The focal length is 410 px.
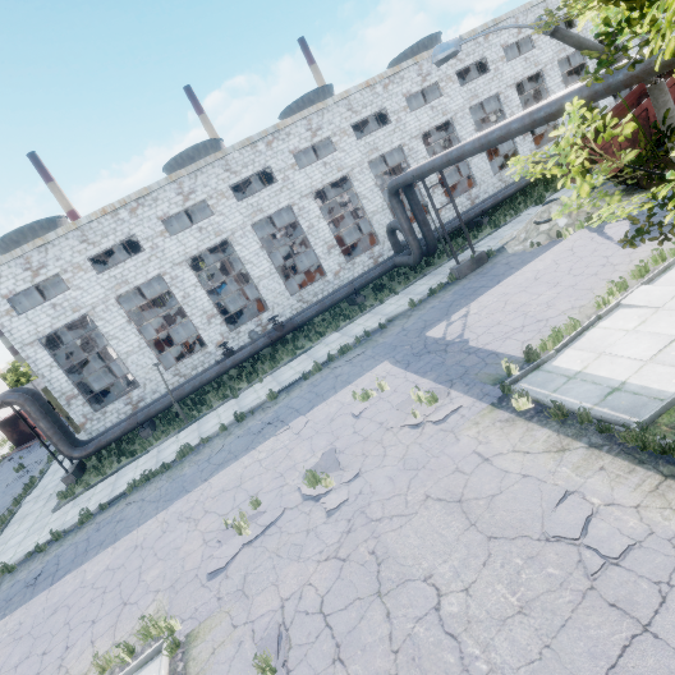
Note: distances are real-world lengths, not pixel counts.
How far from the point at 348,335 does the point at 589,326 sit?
10888 millimetres

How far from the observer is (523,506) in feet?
22.7

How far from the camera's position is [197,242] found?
958 inches

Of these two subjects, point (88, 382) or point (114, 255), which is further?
point (114, 255)

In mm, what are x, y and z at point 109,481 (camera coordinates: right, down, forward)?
(-10006, 6283, 17766)

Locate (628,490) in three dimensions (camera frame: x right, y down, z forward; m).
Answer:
(4.42, 2.32, 6.31)

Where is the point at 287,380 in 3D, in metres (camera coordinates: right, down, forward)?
(-2.28, 1.90, 18.25)

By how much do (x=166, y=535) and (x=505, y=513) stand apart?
9.32 m

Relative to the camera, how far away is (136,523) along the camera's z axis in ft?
42.8

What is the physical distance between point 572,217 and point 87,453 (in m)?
24.8

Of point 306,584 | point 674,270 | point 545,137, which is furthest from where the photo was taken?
point 545,137

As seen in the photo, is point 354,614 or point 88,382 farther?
point 88,382

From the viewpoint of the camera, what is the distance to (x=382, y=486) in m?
9.02

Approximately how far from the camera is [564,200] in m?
6.93

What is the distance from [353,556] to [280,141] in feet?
79.5

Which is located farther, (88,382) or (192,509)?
(88,382)

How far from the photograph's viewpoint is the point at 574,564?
5.73 meters

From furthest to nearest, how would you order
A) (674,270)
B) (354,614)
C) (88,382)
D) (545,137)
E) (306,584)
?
1. (545,137)
2. (88,382)
3. (674,270)
4. (306,584)
5. (354,614)

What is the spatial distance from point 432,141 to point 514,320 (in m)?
66.9

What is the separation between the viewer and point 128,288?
23.4 metres

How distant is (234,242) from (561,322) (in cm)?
1933

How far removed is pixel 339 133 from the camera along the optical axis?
1041 inches

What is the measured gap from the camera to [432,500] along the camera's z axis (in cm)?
798
